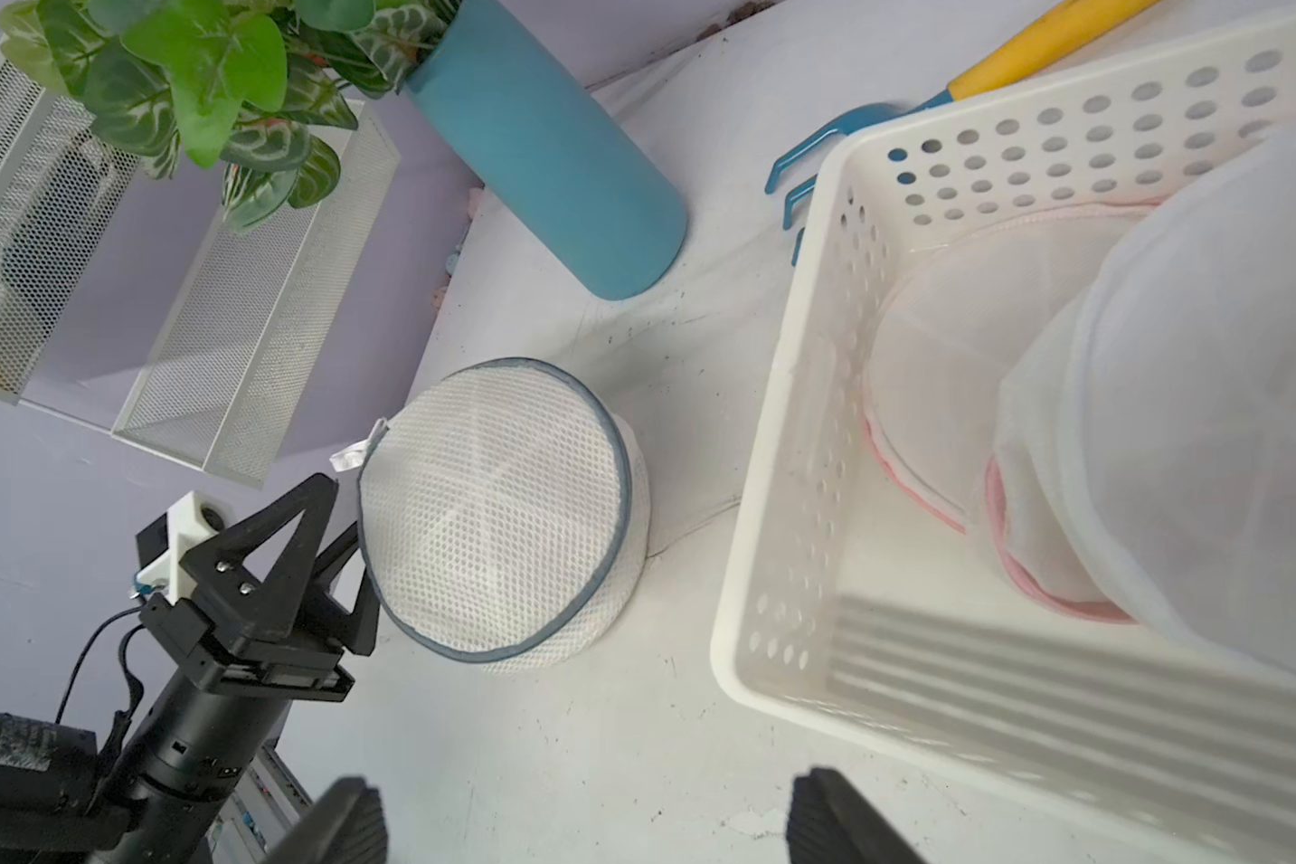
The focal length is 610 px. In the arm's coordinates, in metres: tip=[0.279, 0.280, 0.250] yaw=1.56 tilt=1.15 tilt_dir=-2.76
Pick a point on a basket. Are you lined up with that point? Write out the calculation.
Basket: at (1280, 781)
Spot straight below the gripper: (959, 838)
Offset right in the image ≈ 0.099 m
Offset up in the image ≈ 0.015 m
Image right, in the arm's axes = (cos(yaw), sin(yaw)) = (cos(1.56), sin(1.56)) = (0.011, 1.000)
Image up, in the arm's axes = (-sin(yaw), cos(yaw)) = (-1.000, 0.011)
Move = offset right * image right + offset up * image up = 0.099 * (0.011, 1.000) + 0.015 * (-1.000, 0.011) = (-0.014, 0.099) m
Goal = tip + move = (0.279, 0.280) + (-0.014, 0.099) = (0.265, 0.379) m
Distance to move = sqrt((-0.014)^2 + 0.099^2) = 0.100 m
Lined up (within 0.02 m)? 0.100 >= 0.02, so no
